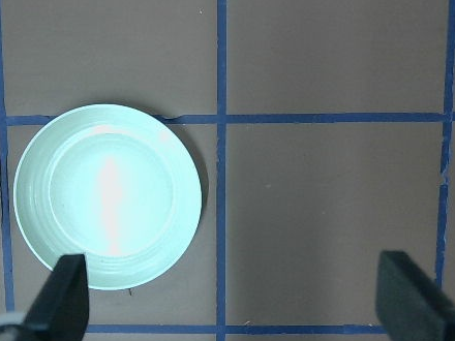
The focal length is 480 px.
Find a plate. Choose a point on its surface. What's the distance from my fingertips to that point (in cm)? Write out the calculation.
Where the fingertips would meet: at (231, 263), depth ≈ 15.9 cm
Plate: at (107, 183), depth ≈ 52.3 cm
Forward = object depth − fingertip depth = 52.3 − 15.9 = 36.4 cm
Right of the fingertips ≈ -10.8 cm
Down from the fingertips ≈ 0.2 cm
Total distance = √(forward² + right² + down²) = √(36.4² + (-10.8)² + 0.2²) = 38.0 cm
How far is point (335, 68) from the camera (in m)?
0.51
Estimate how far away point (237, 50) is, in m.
0.51
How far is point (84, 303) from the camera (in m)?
0.14
